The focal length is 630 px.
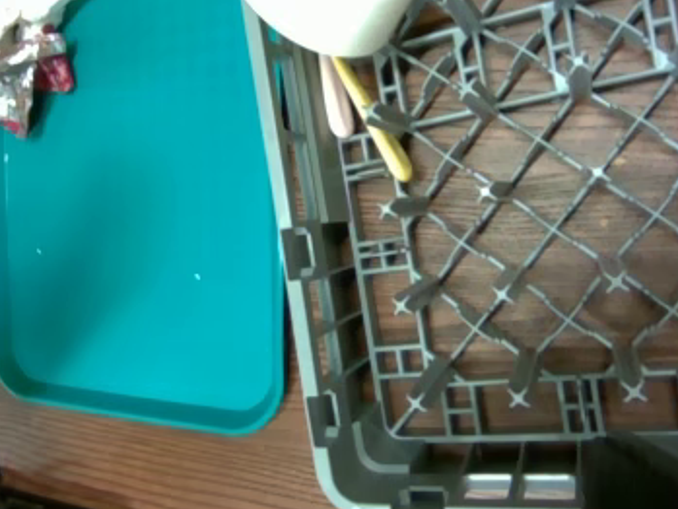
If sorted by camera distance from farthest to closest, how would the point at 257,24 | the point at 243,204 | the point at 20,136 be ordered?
the point at 20,136, the point at 243,204, the point at 257,24

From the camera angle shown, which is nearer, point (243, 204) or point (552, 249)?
point (552, 249)

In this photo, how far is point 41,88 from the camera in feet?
1.74

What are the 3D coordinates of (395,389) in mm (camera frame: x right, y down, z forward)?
(37, 90, 432)

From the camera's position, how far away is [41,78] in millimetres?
521

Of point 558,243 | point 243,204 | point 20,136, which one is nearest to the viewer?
point 558,243

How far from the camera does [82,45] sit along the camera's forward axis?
51.3cm

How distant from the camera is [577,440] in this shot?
390mm

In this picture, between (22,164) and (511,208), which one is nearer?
(511,208)

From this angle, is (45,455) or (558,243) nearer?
(558,243)

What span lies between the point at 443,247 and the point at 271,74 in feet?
0.52

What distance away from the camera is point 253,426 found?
0.47 m

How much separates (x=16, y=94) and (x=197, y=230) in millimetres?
202

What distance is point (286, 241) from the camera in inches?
13.86

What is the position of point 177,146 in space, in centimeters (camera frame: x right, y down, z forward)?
(-12.8, -8.5, 48.7)

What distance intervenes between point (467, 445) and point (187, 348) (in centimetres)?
22.4

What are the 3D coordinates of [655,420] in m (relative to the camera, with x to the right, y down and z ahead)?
(0.183, 0.096, 0.383)

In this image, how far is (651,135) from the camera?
0.37 metres

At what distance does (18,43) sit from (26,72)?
2.5 cm

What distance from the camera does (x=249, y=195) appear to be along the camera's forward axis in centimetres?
46.8

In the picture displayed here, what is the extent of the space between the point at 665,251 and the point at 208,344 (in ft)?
1.05

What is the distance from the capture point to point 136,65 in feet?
1.62

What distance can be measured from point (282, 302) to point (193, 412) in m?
0.12
